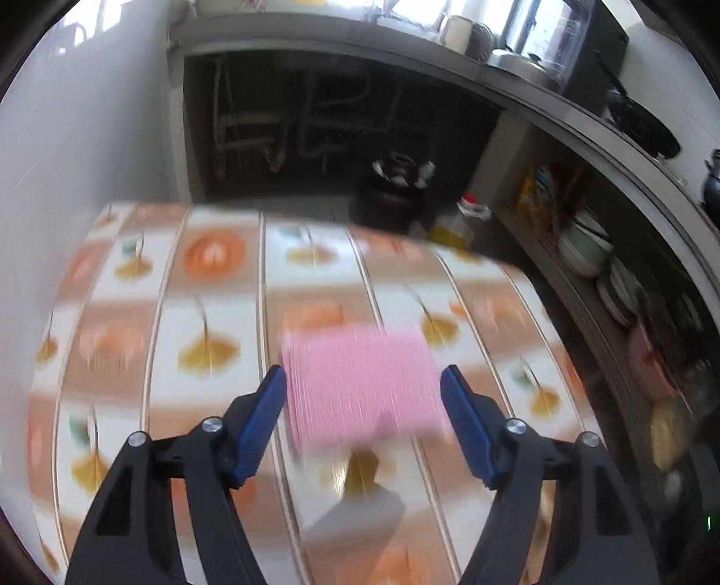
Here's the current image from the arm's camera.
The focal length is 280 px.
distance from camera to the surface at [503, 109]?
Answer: The distance from the camera to the surface at [503, 109] is 63.4 cm.
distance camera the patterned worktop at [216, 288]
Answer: The patterned worktop at [216, 288] sits 21.8 cm from the camera.
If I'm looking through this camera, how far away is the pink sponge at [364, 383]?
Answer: From the look of it, the pink sponge at [364, 383] is 19.8 cm from the camera.
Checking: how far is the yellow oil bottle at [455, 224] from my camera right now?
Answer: Relative to the camera, the yellow oil bottle at [455, 224] sits at a depth of 82.6 cm.
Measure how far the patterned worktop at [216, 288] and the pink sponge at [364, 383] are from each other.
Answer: The pink sponge at [364, 383] lies at a distance from the patterned worktop at [216, 288] of about 14.8 cm.
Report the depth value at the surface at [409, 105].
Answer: The camera depth at the surface at [409, 105] is 88.6 cm.
